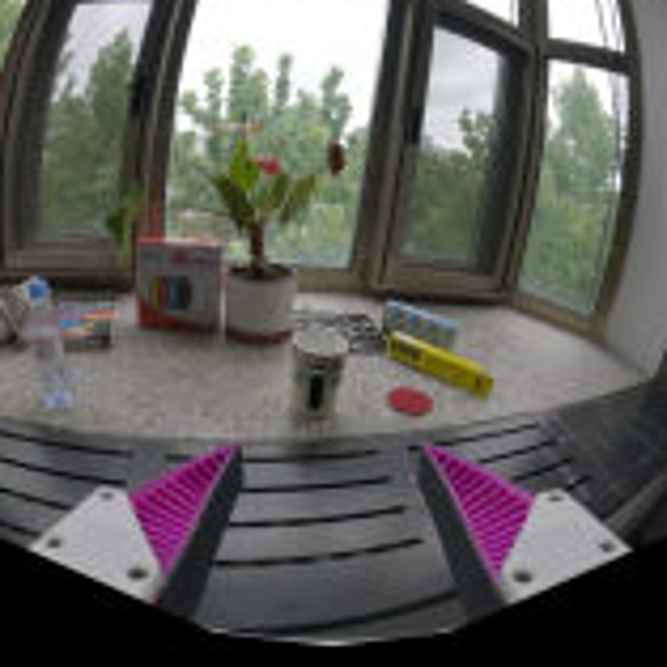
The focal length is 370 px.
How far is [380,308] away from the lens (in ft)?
3.882

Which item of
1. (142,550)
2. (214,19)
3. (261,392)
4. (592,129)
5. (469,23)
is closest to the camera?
(142,550)

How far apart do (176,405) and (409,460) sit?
1.294 feet

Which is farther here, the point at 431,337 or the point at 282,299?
the point at 431,337

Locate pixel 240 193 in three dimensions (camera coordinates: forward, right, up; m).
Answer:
(0.695, -0.189, 0.280)

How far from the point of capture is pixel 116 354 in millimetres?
691

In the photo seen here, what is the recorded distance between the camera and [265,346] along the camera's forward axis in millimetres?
841

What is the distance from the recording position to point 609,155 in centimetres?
97.1

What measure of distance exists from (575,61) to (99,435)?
183.7 centimetres

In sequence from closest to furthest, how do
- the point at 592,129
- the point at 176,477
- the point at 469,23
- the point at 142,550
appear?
the point at 142,550
the point at 176,477
the point at 469,23
the point at 592,129

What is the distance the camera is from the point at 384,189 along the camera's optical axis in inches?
43.12

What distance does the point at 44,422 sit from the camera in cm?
45.3

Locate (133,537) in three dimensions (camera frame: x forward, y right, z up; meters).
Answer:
(0.074, -0.051, -0.054)

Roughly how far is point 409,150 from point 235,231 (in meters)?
0.600

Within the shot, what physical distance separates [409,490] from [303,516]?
0.520 ft

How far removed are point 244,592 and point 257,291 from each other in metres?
0.598

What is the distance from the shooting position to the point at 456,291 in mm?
1282

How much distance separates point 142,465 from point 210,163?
35.27 inches

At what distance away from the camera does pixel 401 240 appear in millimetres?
1143

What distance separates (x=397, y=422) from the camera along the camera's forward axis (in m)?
0.638

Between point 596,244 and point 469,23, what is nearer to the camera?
point 469,23

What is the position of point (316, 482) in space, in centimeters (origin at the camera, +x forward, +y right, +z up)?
(48.6, -2.3, -20.6)
